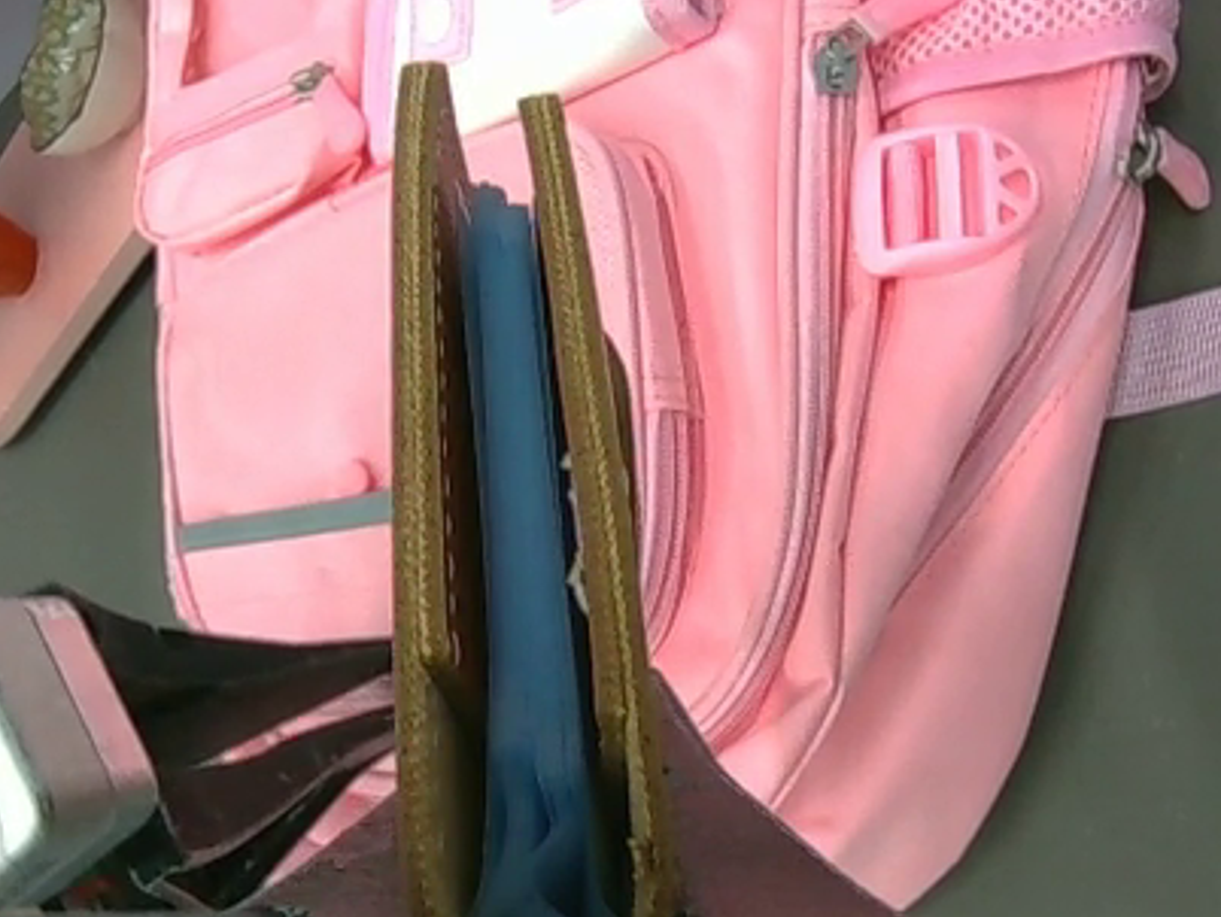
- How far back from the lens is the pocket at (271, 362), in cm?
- ~38.0 cm
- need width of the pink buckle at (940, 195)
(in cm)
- ~4.0 cm
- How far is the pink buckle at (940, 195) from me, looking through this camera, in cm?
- ~26.9 cm
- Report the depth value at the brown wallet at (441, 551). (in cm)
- ~8.6 cm
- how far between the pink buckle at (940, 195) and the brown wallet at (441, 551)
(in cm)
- ~21.7 cm
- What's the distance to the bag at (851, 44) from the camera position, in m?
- ~0.276 m
